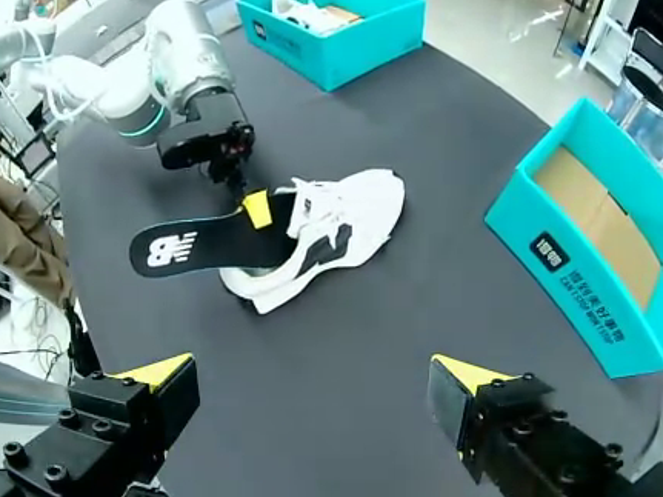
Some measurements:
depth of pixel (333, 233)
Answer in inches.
About 16.3 inches.
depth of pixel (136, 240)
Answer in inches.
About 12.2 inches.
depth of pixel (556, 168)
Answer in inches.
About 19.6 inches.
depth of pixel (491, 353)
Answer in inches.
About 15.8 inches.
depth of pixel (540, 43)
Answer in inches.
About 73.4 inches.
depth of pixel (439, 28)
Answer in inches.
About 76.5 inches.
